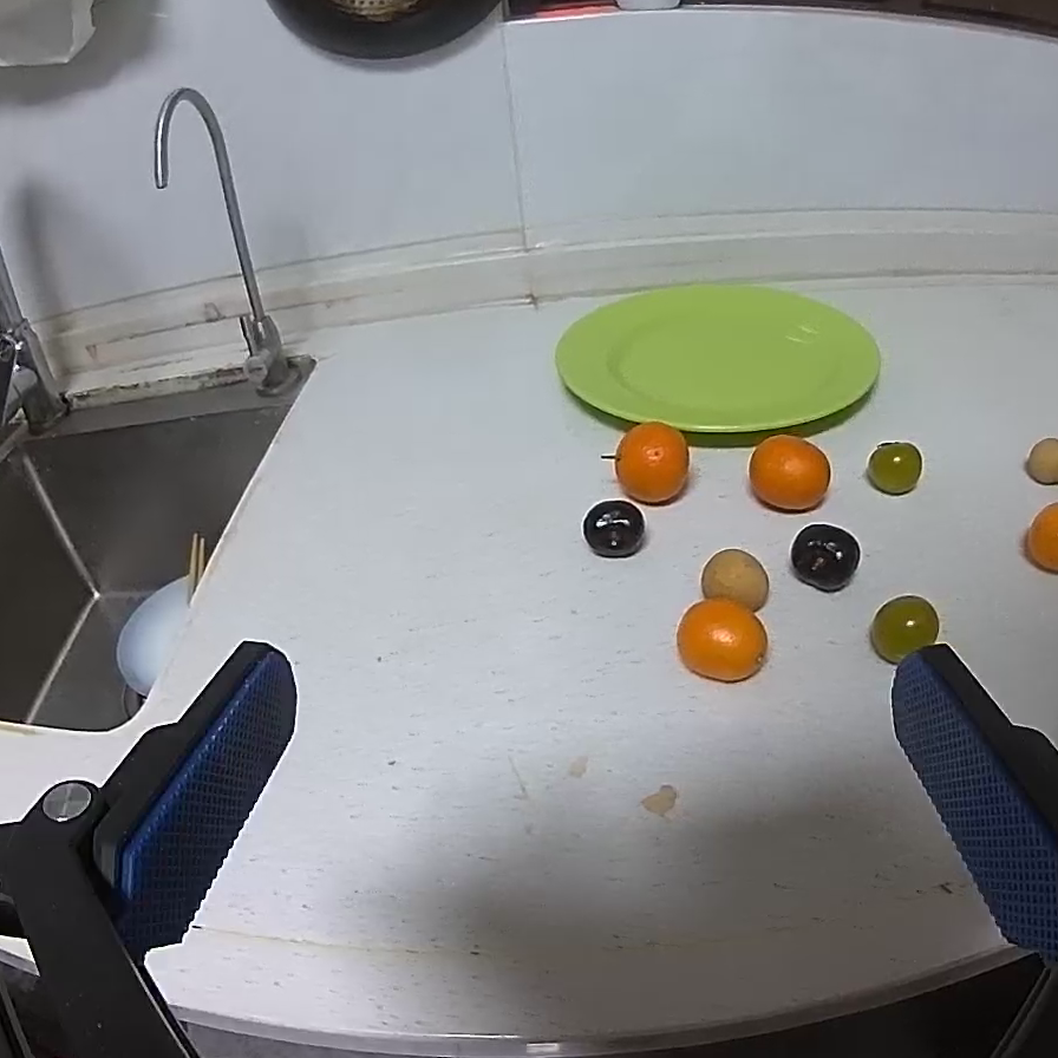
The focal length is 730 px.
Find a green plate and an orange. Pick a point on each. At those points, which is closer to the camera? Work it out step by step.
Green plate: at (691, 358), depth ≈ 50.0 cm
Orange: at (723, 640), depth ≈ 25.9 cm
Comparison: 25.9 < 50.0
Closer to the camera: orange
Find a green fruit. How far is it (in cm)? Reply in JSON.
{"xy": [907, 624], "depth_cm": 25.7}
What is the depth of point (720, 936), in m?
0.18
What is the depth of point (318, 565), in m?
0.35
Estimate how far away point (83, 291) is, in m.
0.59
